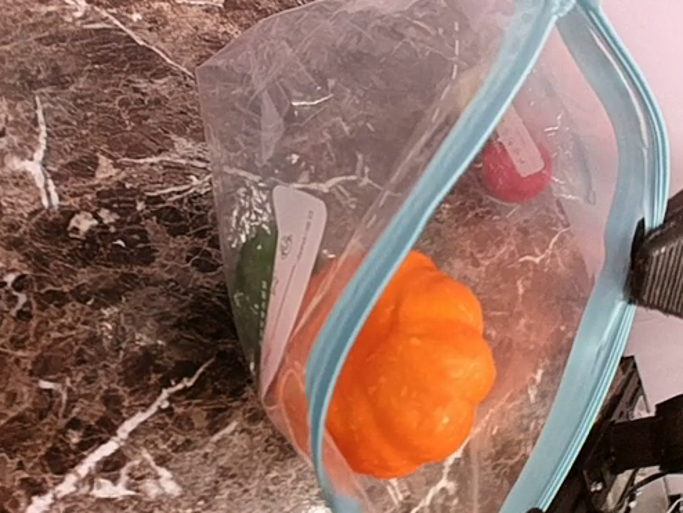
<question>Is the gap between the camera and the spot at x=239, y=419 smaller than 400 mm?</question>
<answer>yes</answer>
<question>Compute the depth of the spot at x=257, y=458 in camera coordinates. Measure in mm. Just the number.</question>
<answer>233</answer>
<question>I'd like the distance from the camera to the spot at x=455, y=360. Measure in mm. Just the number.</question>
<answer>133</answer>
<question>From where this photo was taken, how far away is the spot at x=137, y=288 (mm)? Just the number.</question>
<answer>226</answer>
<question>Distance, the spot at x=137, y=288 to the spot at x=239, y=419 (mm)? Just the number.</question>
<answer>86</answer>
